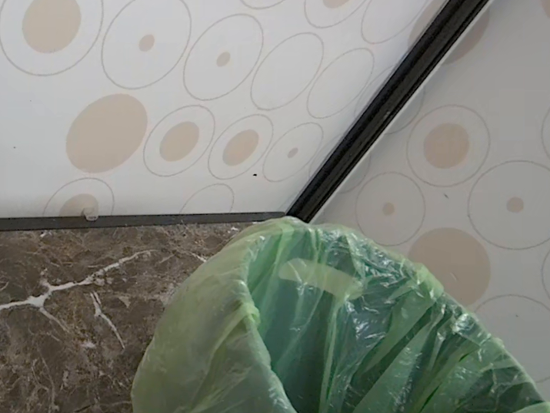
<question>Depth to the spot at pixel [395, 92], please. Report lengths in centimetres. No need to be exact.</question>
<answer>Roughly 86 centimetres.</answer>
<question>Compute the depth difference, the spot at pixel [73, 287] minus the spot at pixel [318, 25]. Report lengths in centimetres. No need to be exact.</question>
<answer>Around -18 centimetres, I think.</answer>
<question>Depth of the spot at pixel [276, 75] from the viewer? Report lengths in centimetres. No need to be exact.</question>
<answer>71 centimetres from the camera.</answer>
